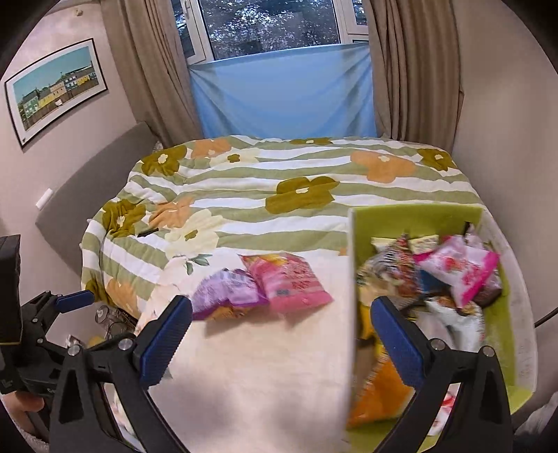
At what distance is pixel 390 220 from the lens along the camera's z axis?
0.289 m

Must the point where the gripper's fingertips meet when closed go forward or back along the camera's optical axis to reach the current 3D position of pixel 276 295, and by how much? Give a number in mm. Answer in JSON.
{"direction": "forward", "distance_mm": 143}

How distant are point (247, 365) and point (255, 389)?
0.040 m

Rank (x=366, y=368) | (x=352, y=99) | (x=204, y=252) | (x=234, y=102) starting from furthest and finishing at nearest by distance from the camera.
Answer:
(x=234, y=102), (x=352, y=99), (x=204, y=252), (x=366, y=368)

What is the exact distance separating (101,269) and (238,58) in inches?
57.56

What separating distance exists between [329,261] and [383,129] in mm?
1174

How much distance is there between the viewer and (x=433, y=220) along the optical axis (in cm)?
27.6

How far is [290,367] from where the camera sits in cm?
27.0

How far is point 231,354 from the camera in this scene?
298mm

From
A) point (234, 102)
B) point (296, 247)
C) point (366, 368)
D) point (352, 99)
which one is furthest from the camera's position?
point (234, 102)

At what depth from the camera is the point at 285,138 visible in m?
1.427

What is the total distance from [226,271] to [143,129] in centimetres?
155.3

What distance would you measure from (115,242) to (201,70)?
125.6 centimetres

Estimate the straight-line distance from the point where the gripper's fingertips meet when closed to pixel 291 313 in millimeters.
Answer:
220

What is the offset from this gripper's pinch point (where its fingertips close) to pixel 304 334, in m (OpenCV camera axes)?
(0.037, 0.110, 0.174)

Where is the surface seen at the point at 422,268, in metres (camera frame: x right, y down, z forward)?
(0.176, 0.038, 0.222)

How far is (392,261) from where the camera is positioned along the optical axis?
0.733 ft

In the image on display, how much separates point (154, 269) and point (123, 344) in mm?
786

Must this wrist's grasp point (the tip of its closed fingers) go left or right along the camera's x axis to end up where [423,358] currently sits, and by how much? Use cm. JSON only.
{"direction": "right", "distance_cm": 5.1}

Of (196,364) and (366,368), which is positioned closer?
(366,368)

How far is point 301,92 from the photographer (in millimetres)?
1162

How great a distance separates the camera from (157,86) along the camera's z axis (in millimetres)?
989

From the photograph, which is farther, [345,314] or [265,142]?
[265,142]

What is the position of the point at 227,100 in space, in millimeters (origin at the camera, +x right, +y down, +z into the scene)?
(-378, -986, 1264)

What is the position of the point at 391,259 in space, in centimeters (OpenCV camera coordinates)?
(13.0, 2.5, 22.6)

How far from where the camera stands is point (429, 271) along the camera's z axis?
0.214m

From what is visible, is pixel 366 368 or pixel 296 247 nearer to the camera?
pixel 366 368
